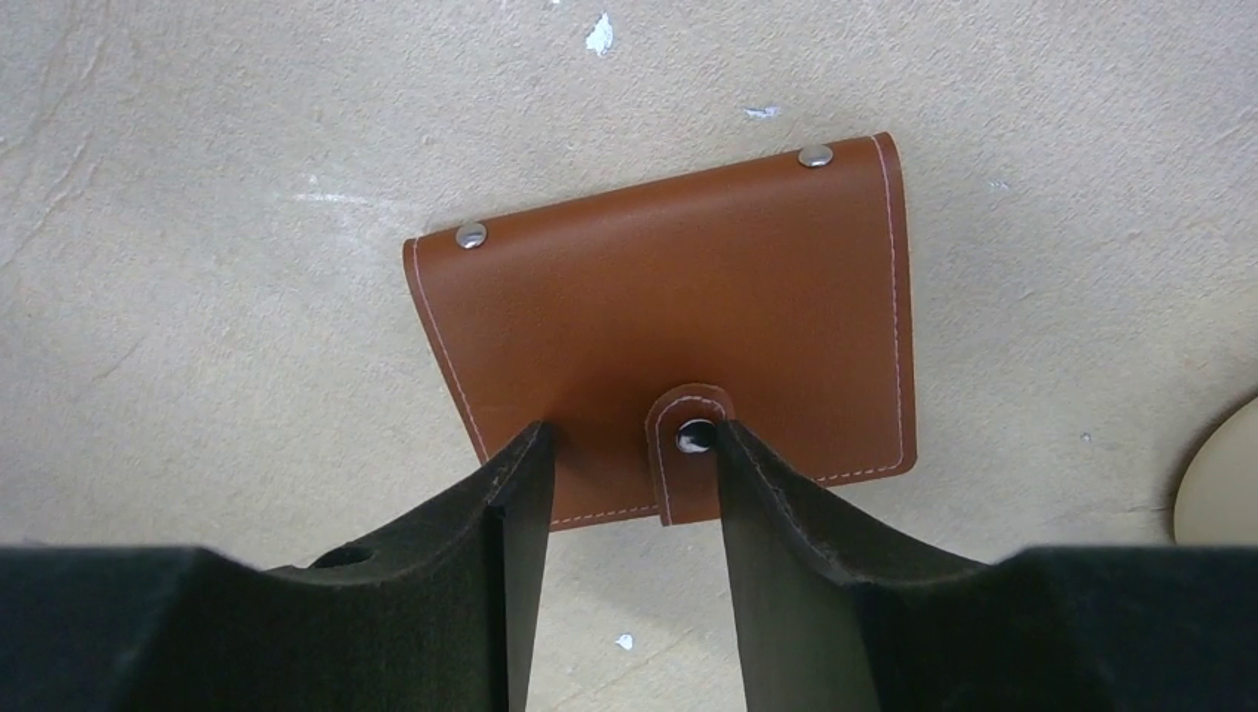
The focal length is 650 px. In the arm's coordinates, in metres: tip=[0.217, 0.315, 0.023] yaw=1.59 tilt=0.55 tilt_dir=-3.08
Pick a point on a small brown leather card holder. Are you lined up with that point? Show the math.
Small brown leather card holder: at (649, 307)
Spot straight below the gripper: (634, 427)
Offset right in the image ≈ 0.003 m
Offset up in the image ≈ 0.030 m
Image right, in the arm's axes = (cos(yaw), sin(yaw)) = (cos(1.59), sin(1.59)) = (-0.019, 1.000)
Image up, in the arm's axes = (-sin(yaw), cos(yaw)) = (-1.000, -0.019)
Move = offset right × image right + offset up × image up = 0.003 × (-0.019, 1.000) + 0.030 × (-1.000, -0.019) = (-0.030, 0.002) m
Target = tip + move = (0.217, 0.315) + (-0.030, 0.002) = (0.187, 0.317) m
Distance to move = √((-0.030)² + 0.002²) = 0.030 m
Lined up (within 0.02 m)? 0.030 ≥ 0.02, so no
